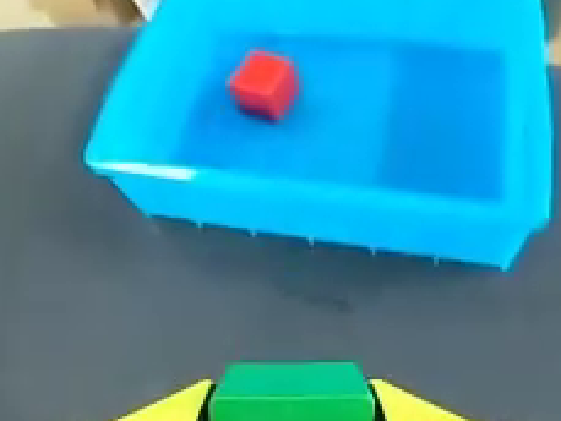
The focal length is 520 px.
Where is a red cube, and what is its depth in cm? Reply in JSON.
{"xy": [263, 84], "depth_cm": 30.1}
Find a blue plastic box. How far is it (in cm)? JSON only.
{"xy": [410, 145], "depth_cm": 29.9}
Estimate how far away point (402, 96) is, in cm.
31.5
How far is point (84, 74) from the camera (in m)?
0.381
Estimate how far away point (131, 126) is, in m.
0.278
